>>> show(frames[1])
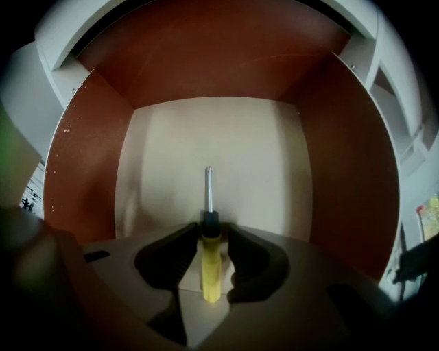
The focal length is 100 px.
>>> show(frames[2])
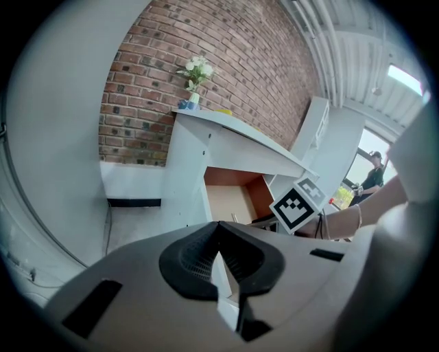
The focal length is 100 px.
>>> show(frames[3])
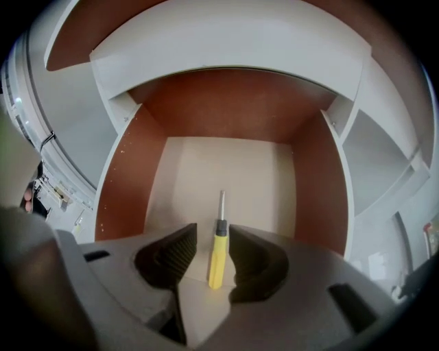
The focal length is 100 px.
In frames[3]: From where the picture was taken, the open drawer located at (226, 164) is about 19.0 cm away.
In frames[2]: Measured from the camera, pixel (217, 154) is 19.2 cm away.
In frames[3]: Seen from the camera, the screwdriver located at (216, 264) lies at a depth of 13.1 cm.
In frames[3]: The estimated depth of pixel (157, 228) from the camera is 16.8 cm.
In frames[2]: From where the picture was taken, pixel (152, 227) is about 64.1 cm away.
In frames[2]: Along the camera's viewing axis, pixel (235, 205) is 37.4 cm out.
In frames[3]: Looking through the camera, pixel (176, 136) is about 22.5 cm away.
